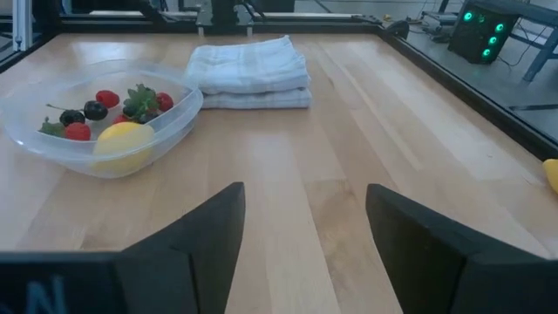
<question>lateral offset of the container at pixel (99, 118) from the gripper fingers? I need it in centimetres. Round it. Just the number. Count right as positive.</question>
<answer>-22</answer>
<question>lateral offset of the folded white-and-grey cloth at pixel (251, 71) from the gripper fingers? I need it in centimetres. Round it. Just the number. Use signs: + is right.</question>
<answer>-5</answer>
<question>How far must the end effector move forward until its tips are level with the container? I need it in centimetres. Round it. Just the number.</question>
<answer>23</answer>
